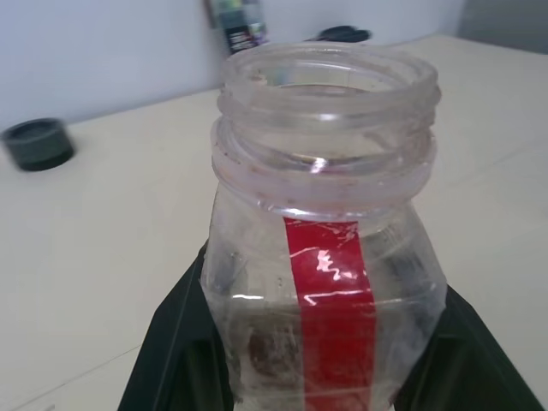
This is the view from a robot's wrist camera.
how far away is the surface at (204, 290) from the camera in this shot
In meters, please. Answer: It's about 0.068 m away.
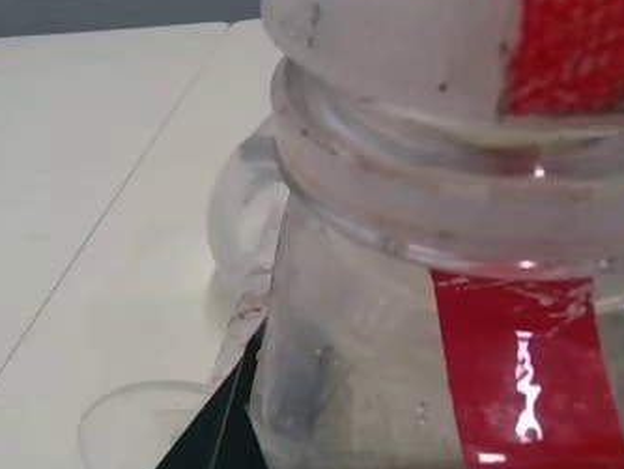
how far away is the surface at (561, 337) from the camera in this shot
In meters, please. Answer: It's about 0.057 m away.
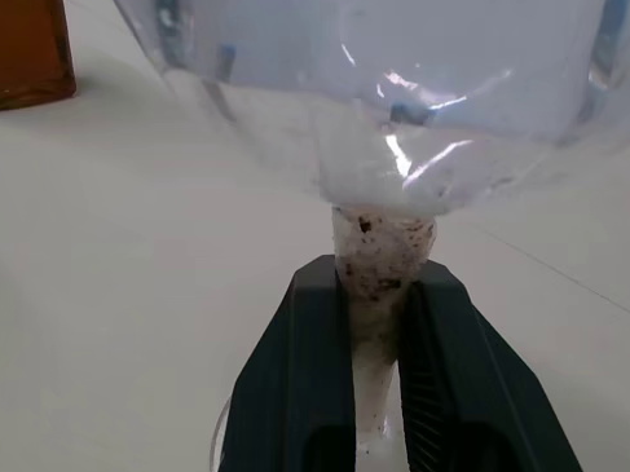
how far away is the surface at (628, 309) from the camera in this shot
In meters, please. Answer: It's about 0.182 m away.
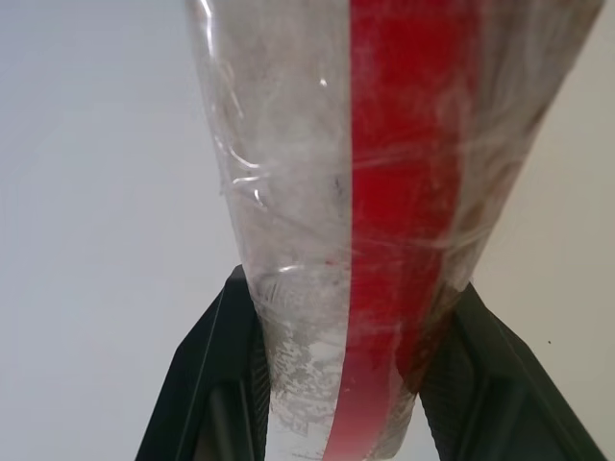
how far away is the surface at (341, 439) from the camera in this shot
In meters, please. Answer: It's about 0.085 m away.
